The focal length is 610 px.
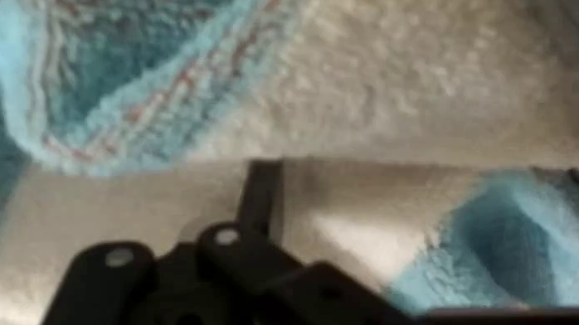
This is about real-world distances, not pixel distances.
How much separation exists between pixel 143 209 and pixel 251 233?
46 mm

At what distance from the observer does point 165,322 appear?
117 millimetres

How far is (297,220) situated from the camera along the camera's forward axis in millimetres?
153

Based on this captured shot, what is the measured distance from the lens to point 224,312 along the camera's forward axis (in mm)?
119

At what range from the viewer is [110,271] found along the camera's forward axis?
0.108 meters

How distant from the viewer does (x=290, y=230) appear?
153 millimetres

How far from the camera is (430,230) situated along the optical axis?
14.7 cm

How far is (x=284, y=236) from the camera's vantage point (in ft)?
0.505

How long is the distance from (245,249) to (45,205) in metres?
0.067

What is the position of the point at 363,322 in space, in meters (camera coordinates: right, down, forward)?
(0.011, 0.023, 0.088)

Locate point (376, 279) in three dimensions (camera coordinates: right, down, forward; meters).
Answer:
(0.022, 0.030, 0.156)

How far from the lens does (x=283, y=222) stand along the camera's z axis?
15.1 centimetres

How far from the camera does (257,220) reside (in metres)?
0.129

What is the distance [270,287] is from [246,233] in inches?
0.97

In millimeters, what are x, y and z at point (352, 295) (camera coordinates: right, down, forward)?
(10, 20, 93)
